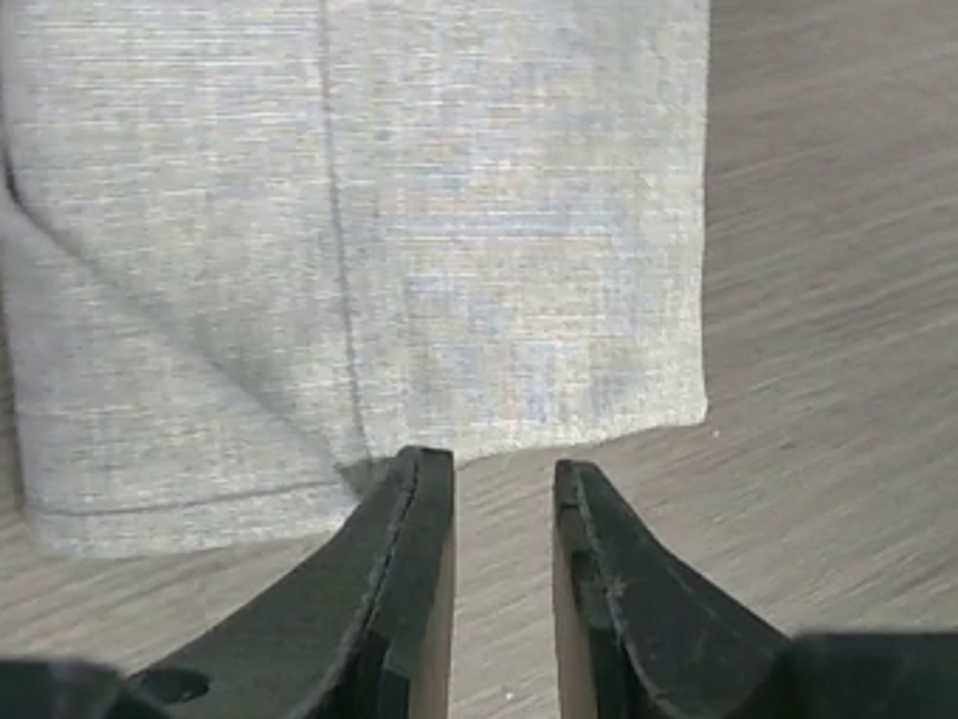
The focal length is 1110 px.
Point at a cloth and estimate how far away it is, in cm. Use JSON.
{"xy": [342, 164], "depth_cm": 25.2}
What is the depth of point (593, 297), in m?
0.281
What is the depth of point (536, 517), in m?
0.294
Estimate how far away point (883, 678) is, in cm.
3.4
